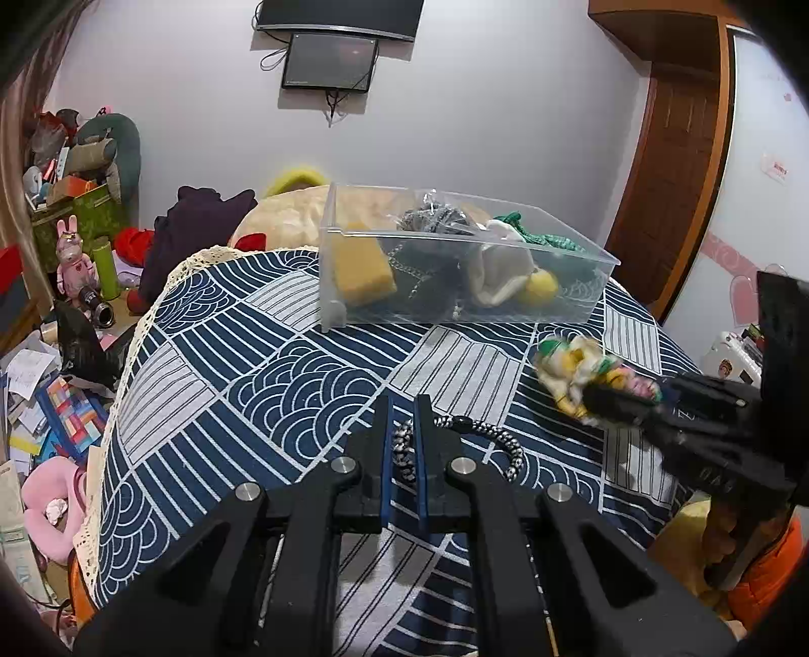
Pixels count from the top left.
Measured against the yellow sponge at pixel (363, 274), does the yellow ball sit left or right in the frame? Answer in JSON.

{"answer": "right"}

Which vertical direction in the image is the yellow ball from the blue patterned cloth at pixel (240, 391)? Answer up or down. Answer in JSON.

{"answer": "up"}

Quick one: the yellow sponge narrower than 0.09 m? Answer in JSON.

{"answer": true}

